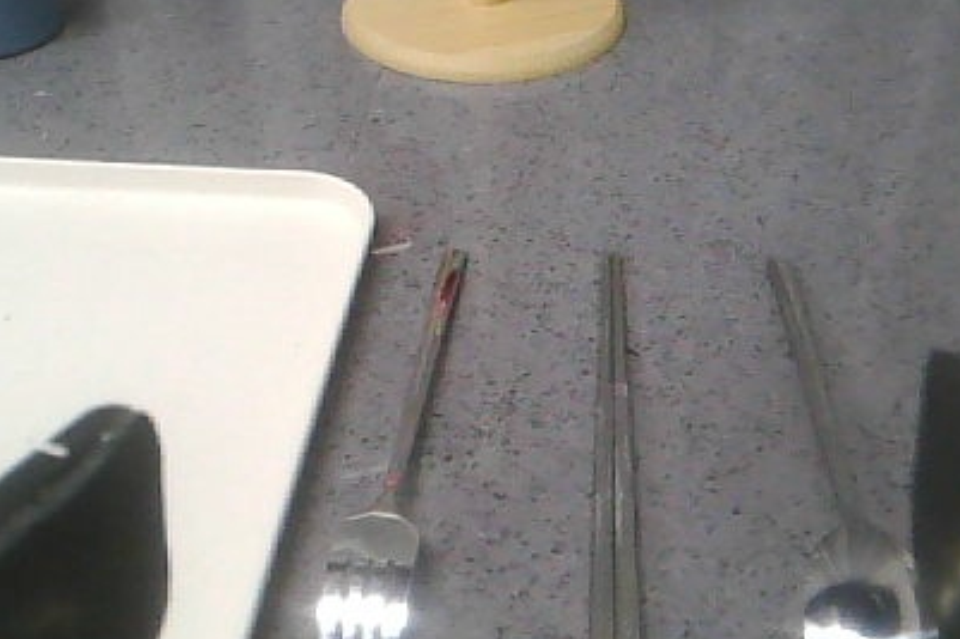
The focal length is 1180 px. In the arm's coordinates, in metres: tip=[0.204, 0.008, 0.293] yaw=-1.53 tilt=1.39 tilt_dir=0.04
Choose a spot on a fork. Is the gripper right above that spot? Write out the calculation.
Fork: pixel (417, 405)
Spot straight below the gripper: below the picture
Offset right in the picture ≈ -0.047 m
Offset up in the picture ≈ 0.203 m
Picture right, in the arm's axes = (cos(yaw), sin(yaw)) = (cos(-1.53), sin(-1.53)) = (0.041, -0.999)
Picture up, in the arm's axes = (-sin(yaw), cos(yaw)) = (0.999, 0.041)
Move = offset right × picture right + offset up × picture up = -0.047 × (0.041, -0.999) + 0.203 × (0.999, 0.041) = (0.201, 0.055) m
New position = tip + move = (0.204, 0.008) + (0.201, 0.055) = (0.405, 0.063) m
Length of the move = √(0.201² + 0.055²) = 0.208 m
Lined up (within 0.02 m)? 0.208 ≥ 0.02, so no
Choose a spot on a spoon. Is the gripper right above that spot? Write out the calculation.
Spoon: pixel (867, 637)
Spot straight below the gripper: below the picture
Offset right in the picture ≈ 0.078 m
Offset up in the picture ≈ 0.121 m
Picture right, in the arm's axes = (cos(yaw), sin(yaw)) = (cos(-1.53), sin(-1.53)) = (0.041, -0.999)
Picture up, in the arm's axes = (-sin(yaw), cos(yaw)) = (0.999, 0.041)
Move = offset right × picture right + offset up × picture up = 0.078 × (0.041, -0.999) + 0.121 × (0.999, 0.041) = (0.124, -0.073) m
New position = tip + move = (0.204, 0.008) + (0.124, -0.073) = (0.328, -0.065) m
Length of the move = √(0.124² + (-0.073)²) = 0.144 m
Lined up (within 0.02 m)? 0.144 ≥ 0.02, so no
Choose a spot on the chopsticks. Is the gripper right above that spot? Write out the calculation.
Chopsticks: pixel (616, 496)
Spot straight below the gripper: below the picture
Offset right in the picture ≈ 0.015 m
Offset up in the picture ≈ 0.166 m
Picture right, in the arm's axes = (cos(yaw), sin(yaw)) = (cos(-1.53), sin(-1.53)) = (0.041, -0.999)
Picture up, in the arm's axes = (-sin(yaw), cos(yaw)) = (0.999, 0.041)
Move = offset right × picture right + offset up × picture up = 0.015 × (0.041, -0.999) + 0.166 × (0.999, 0.041) = (0.166, -0.008) m
New position = tip + move = (0.204, 0.008) + (0.166, -0.008) = (0.370, 0.000) m
Length of the move = √(0.166² + (-0.008)²) = 0.166 m
Lined up (within 0.02 m)? 0.166 ≥ 0.02, so no
